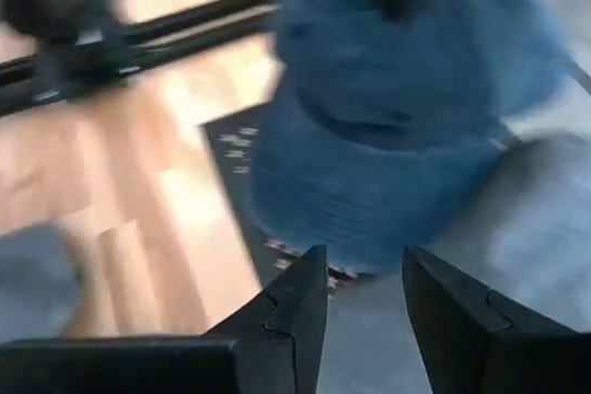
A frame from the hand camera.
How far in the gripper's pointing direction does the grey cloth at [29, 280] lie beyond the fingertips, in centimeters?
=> 19.3 centimeters.
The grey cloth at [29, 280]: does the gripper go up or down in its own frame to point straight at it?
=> Down.
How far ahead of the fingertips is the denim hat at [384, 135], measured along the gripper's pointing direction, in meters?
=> 0.107 meters.
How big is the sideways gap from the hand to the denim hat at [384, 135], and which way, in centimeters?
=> Right by 1.7 centimeters.
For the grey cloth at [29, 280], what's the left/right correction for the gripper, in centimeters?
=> Left by 30.8 centimeters.
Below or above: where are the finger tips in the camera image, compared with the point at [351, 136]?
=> Below.
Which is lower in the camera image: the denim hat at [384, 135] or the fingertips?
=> The fingertips.
